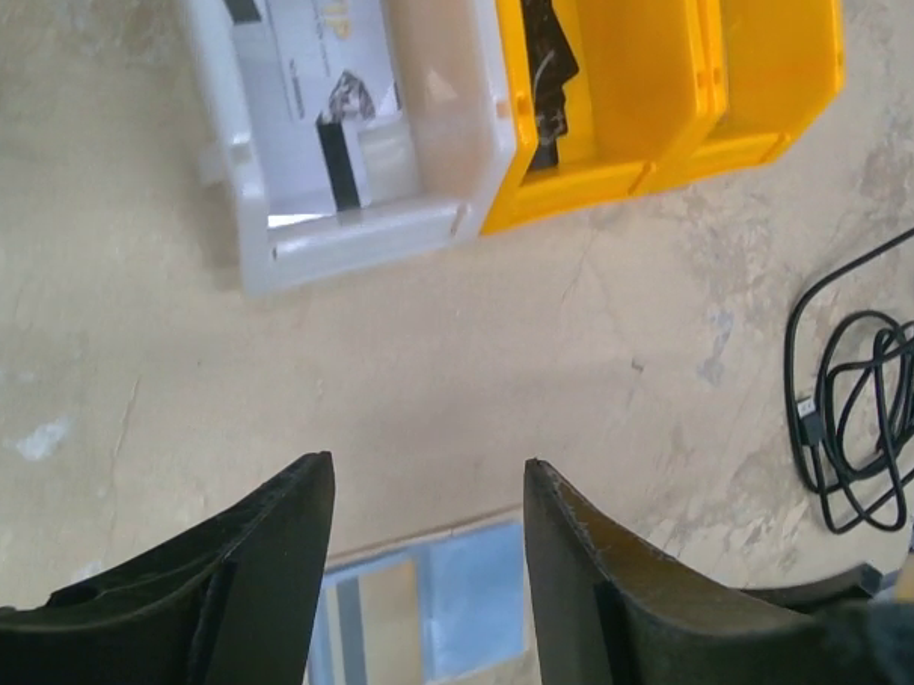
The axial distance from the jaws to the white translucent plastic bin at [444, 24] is 9 inches.
